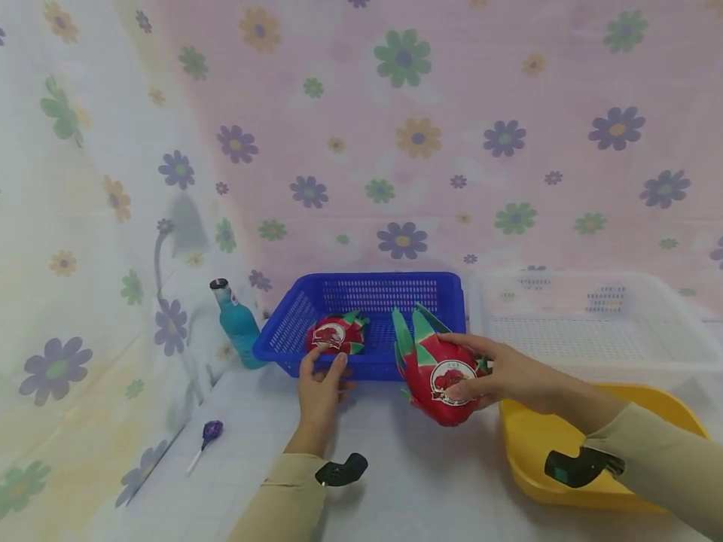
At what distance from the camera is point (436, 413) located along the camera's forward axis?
0.40 m

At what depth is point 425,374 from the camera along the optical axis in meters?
0.41

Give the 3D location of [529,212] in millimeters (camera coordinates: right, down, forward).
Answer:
(297, -114, 597)

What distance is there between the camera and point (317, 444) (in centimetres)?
46.1

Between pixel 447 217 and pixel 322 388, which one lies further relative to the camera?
pixel 447 217

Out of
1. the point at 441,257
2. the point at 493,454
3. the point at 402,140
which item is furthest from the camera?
the point at 441,257

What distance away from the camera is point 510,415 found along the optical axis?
0.48 meters

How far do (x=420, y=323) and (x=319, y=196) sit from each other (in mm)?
329

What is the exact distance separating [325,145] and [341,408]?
0.48 meters

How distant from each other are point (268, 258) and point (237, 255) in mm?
67

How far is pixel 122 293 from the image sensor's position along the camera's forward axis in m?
0.45

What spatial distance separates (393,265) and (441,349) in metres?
0.33

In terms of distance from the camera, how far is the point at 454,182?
581 millimetres

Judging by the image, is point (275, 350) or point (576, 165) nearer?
point (576, 165)

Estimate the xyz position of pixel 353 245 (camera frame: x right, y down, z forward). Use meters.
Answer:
(-0.014, -0.057, 0.716)

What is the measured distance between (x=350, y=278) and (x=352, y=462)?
1.390 feet

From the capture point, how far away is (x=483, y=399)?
1.410ft

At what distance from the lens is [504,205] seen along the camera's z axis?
596mm

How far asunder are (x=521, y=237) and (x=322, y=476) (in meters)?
0.52

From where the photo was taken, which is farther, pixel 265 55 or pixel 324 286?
pixel 324 286

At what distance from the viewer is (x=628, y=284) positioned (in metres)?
0.63

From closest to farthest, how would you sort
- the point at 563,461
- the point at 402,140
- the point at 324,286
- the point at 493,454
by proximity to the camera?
1. the point at 563,461
2. the point at 493,454
3. the point at 402,140
4. the point at 324,286

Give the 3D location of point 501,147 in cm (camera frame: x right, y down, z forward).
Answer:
(21.9, -21.5, 53.3)
